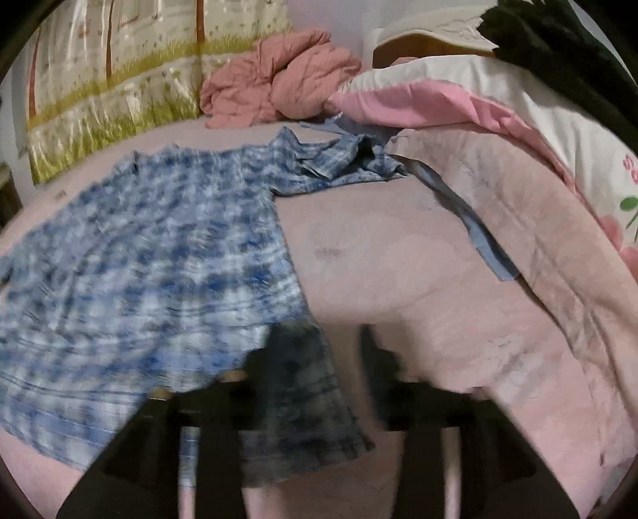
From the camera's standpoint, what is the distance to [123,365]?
127mm

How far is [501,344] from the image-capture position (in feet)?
0.46

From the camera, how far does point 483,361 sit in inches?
5.24

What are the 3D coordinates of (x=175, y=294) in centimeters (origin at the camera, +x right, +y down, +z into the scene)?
(-12.2, 2.4, 18.5)

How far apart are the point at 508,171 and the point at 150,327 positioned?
349 millimetres

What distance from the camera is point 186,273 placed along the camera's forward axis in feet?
0.67

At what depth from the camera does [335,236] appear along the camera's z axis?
0.24 metres

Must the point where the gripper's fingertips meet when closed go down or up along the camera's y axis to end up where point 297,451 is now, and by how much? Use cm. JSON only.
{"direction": "down", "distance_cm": 6.1}

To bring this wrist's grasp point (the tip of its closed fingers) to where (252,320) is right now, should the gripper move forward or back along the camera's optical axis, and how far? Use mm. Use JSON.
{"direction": "forward", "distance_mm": 42}

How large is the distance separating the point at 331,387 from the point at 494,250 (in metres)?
0.21

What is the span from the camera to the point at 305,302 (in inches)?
7.03

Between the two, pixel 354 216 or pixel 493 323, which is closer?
pixel 493 323

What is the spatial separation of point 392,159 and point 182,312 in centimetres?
33.4

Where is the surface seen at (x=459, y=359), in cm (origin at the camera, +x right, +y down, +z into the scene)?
(9.7, 6.3, 13.8)

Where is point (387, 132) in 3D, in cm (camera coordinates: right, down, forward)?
(12.6, -24.2, 38.2)

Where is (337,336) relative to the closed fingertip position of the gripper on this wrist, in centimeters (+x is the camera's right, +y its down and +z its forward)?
(1.3, 1.0, 3.1)

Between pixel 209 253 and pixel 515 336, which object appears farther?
pixel 209 253

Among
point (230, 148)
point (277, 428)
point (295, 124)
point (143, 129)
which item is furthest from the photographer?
point (143, 129)

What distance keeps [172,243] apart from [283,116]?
2.109 ft

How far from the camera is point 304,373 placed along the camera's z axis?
5.41 inches

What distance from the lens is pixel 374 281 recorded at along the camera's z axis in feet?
0.64

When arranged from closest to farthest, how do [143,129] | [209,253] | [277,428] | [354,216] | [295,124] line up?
[277,428]
[209,253]
[354,216]
[295,124]
[143,129]

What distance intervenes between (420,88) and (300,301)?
31.3 centimetres

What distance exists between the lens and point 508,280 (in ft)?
0.60

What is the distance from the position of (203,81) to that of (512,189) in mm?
1217

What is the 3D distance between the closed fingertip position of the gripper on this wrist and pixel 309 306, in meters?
0.05

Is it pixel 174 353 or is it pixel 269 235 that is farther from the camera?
pixel 269 235
